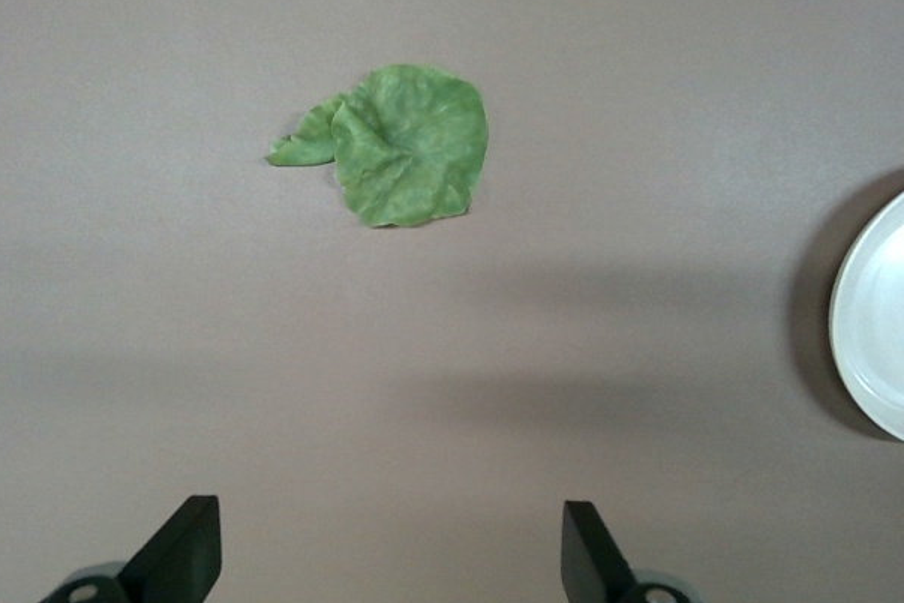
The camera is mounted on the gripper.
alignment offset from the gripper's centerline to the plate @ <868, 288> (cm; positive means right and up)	30.6, 5.6
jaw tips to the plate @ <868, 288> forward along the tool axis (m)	0.230
